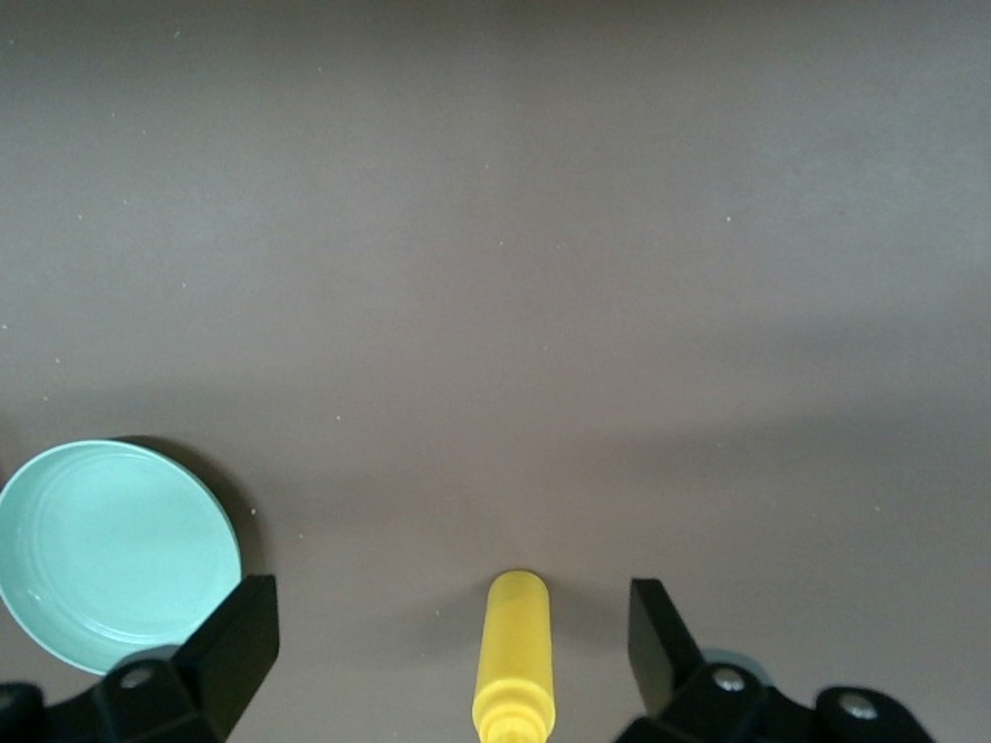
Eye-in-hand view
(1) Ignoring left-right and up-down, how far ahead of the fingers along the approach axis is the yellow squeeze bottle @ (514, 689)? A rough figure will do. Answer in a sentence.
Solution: The axial distance from the jaws to the yellow squeeze bottle @ (514, 689) is 16 cm.
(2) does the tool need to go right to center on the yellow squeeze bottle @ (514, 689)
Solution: Yes
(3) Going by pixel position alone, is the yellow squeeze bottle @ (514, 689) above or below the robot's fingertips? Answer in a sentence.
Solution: The yellow squeeze bottle @ (514, 689) appears below the robot's fingertips in the shot.
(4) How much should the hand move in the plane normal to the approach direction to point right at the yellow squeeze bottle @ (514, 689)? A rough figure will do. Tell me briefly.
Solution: Go 2 cm to the right and 14 cm down.
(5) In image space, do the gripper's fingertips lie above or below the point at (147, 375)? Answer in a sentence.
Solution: In the photo, the gripper's fingertips are below the point at (147, 375).
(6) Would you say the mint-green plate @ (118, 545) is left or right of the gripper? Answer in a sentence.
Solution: Relative to the end effector, the mint-green plate @ (118, 545) falls on the left.
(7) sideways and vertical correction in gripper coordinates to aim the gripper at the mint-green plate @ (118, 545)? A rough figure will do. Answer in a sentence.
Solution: Move the gripper 30 cm to the left and 12 cm down.
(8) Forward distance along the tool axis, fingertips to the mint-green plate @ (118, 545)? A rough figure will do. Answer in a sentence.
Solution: In the gripper's forward direction, the gap from the tips to the mint-green plate @ (118, 545) measures 31 cm.
